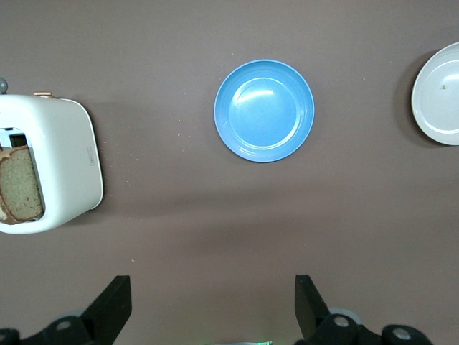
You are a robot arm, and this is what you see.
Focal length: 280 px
Measured at the fingertips, my distance to the slice is 39 cm.
Measured at the fingertips, my distance to the blue plate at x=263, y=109 is 45 cm.
